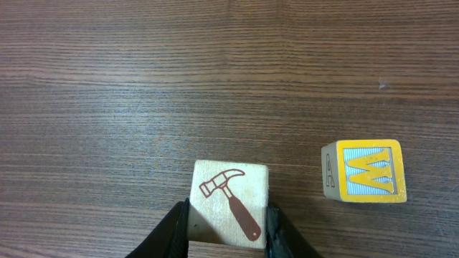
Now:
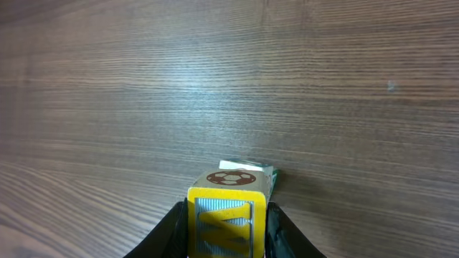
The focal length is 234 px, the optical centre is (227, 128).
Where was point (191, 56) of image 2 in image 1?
[135, 43]
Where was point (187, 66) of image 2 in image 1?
[130, 55]
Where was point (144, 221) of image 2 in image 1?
out of view
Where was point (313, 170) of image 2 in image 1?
[303, 188]
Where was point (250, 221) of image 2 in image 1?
moved
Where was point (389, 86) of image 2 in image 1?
[380, 83]
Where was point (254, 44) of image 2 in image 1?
[221, 32]
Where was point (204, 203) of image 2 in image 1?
moved
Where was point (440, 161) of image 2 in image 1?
[446, 168]
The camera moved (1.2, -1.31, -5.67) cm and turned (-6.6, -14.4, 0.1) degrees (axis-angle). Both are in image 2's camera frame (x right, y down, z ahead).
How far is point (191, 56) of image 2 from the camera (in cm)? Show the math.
Same point in image 1: (135, 43)
Lens distortion: small
With the camera's turn undone = (135, 43) rotated by (6.6, 14.4, -0.1) degrees = (195, 18)
Parallax in y = 18 − 56 = -38 px
Pixels from centre = 18 − 128 = -110 px
Depth = (focal length × move down − pixels from centre × move ahead) ÷ parallax = (234 × (-1.31) − (-110) × (-5.67)) ÷ (-38) = (-306.54 − 623.7) ÷ (-38) = -930.24 ÷ (-38) = 24.5 cm
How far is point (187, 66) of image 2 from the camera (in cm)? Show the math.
Same point in image 1: (130, 55)
Lens distortion: small
With the camera's turn undone = (130, 55) rotated by (6.6, 14.4, -0.1) degrees = (191, 30)
Parallax in y = 30 − 66 = -36 px
Pixels from centre = 30 − 128 = -98 px
Depth = (focal length × move down − pixels from centre × move ahead) ÷ parallax = (234 × (-1.31) − (-98) × (-5.67)) ÷ (-36) = (-306.54 − 555.66) ÷ (-36) = -862.2 ÷ (-36) = 24.0 cm
